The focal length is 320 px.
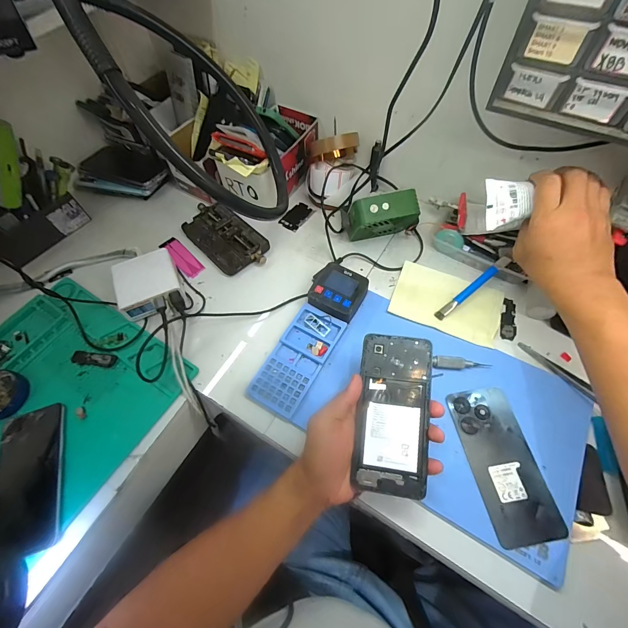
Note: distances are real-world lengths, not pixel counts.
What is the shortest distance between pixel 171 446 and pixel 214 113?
551mm

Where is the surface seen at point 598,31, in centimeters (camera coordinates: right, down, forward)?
(22.7, -22.5, 25.7)

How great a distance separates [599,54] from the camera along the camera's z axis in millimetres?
265

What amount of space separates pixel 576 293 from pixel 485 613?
44.9cm

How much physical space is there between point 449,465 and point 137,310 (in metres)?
0.46

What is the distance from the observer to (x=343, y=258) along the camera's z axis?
1.685ft

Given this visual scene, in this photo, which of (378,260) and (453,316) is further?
(378,260)

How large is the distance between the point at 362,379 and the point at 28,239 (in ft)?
1.96

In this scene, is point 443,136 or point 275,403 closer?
point 275,403

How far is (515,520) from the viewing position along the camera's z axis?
1.106 feet

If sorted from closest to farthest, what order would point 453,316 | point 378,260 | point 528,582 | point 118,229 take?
point 528,582 → point 453,316 → point 378,260 → point 118,229

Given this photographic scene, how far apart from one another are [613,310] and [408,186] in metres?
0.36

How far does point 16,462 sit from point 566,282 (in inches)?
43.86

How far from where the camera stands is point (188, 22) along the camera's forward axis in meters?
0.61

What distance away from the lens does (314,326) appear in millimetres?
456

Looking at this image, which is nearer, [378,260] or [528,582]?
[528,582]

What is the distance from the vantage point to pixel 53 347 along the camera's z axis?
474mm

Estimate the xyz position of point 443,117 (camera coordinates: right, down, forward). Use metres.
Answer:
(0.192, -0.291, 0.477)

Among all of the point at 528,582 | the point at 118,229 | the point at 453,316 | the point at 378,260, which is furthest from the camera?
the point at 118,229

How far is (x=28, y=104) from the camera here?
0.58m

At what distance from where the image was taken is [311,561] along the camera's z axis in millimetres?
459

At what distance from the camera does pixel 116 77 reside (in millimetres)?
294

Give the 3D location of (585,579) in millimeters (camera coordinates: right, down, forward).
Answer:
(262, 257, 312)
